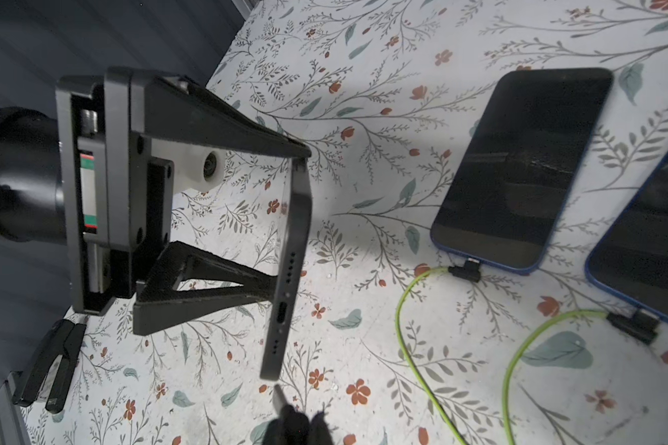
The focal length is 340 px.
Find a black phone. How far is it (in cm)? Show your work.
Position in the image: (506, 195)
Edge pixels: (479, 259), (559, 69)
Span in the image = sqrt((559 - 479)^2 + (259 - 69)^2) = 206 px
Physical span ≈ 14.7 cm
Distance from the camera = focal length * physical span / span in the image = 340 * 14.7 / 206 = 24.3 cm
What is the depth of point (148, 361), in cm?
36.5
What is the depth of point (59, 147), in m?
0.142
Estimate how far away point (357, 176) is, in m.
0.318
